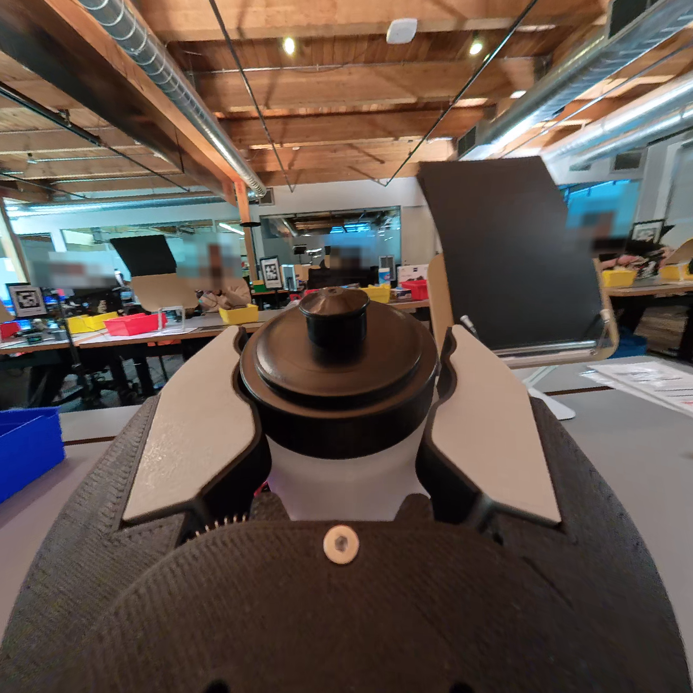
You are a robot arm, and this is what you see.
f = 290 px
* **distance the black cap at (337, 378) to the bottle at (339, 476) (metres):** 0.04
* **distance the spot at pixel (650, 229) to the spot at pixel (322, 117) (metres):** 4.72
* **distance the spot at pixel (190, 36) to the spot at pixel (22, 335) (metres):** 2.84
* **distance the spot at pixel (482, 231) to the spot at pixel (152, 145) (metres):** 4.03
